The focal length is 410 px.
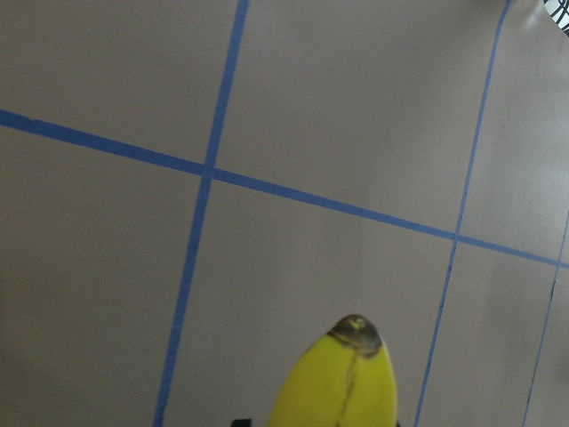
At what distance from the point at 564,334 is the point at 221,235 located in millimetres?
893

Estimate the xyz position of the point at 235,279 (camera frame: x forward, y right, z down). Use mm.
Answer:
(386, -46, 60)

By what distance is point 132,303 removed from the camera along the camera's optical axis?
1.088ft

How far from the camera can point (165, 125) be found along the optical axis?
12.93 inches

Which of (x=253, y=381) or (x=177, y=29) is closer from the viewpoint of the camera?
(x=177, y=29)

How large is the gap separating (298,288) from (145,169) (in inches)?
7.87

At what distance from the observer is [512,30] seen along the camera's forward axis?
0.609m

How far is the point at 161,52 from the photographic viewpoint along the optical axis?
0.319m

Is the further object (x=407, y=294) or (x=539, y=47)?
(x=539, y=47)

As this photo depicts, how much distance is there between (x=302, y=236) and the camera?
0.426m

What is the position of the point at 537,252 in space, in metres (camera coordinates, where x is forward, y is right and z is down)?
(0.763, 0.468, 0.068)

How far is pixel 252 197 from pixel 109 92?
149 mm

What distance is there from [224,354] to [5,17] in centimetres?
31.2

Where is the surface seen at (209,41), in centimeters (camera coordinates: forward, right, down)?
(34.0, -6.2, -14.3)

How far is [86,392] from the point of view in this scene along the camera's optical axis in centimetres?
32.0

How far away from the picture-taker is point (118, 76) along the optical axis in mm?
303

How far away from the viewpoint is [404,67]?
48.2 centimetres

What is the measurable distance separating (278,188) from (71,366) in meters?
0.228

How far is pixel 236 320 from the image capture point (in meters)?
0.393

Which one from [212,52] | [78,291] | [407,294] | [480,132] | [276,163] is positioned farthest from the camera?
[480,132]

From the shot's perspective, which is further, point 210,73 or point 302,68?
point 302,68

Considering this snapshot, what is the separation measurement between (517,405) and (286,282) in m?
0.667

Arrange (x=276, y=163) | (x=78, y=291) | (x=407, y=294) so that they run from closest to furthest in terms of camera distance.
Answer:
1. (x=78, y=291)
2. (x=276, y=163)
3. (x=407, y=294)
